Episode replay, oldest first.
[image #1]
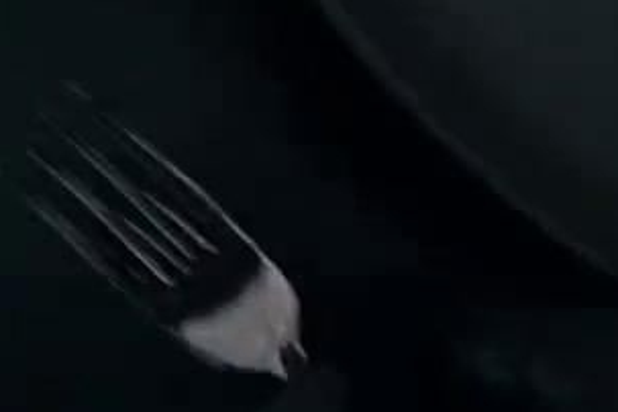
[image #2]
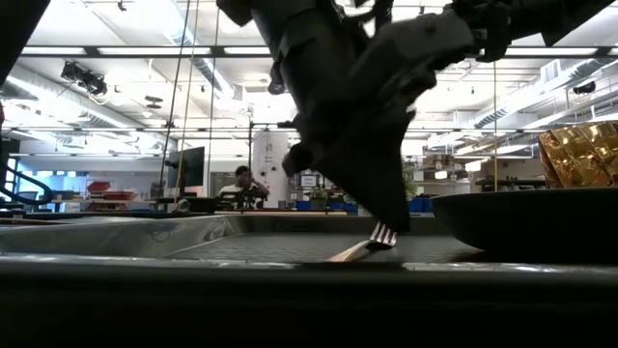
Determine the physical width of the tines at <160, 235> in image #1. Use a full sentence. For the tines at <160, 235> in image #1, the width is 23 mm.
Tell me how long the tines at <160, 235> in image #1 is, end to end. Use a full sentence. In real life, the tines at <160, 235> in image #1 is about 47 mm long.
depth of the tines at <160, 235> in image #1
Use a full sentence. From where the picture was taken, the tines at <160, 235> in image #1 is about 122 mm away.
